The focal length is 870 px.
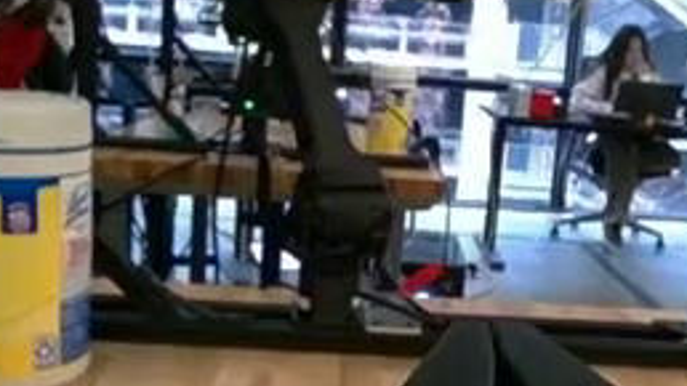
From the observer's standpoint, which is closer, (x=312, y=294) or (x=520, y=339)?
(x=520, y=339)

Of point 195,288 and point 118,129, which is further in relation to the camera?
point 118,129

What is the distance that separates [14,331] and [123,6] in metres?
3.46

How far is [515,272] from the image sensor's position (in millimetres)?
3793

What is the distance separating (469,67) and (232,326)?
13.949 feet

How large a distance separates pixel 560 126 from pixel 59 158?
3.80 metres

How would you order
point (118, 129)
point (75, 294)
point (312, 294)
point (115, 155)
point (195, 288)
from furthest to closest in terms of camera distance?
point (118, 129)
point (115, 155)
point (195, 288)
point (312, 294)
point (75, 294)

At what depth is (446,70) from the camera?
4835 mm

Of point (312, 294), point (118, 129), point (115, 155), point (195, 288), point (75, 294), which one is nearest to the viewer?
point (75, 294)

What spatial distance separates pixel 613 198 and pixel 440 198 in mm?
2770

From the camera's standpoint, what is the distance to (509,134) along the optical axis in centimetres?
468.0

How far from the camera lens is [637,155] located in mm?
4201

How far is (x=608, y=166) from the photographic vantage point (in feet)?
14.00

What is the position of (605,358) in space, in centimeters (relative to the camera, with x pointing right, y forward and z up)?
(23.8, 76.4, -14.9)

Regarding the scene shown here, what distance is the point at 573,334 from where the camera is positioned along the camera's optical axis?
797 millimetres

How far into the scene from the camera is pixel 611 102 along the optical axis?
406.9 centimetres

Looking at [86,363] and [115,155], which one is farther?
[115,155]

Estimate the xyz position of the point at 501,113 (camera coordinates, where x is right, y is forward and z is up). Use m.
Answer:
(0.839, 4.517, 0.418)

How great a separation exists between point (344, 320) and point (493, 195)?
377.6 centimetres

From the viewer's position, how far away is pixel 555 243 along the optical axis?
4.40 meters

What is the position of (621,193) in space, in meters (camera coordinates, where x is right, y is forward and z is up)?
(1.409, 4.276, 0.000)

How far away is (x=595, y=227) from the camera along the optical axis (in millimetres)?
4612

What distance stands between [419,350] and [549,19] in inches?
169.32
